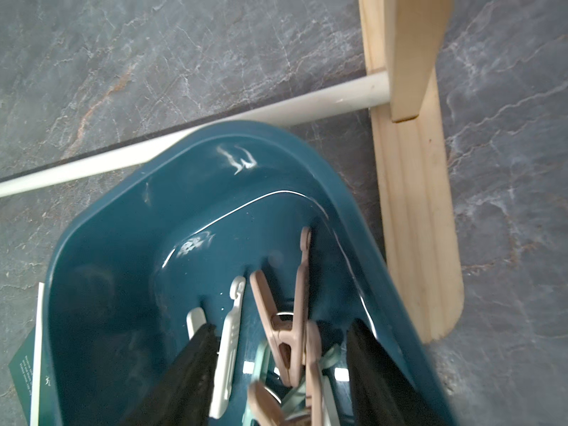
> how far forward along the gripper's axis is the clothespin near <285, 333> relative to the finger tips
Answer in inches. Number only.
1.0
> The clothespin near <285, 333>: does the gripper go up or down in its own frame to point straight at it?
down
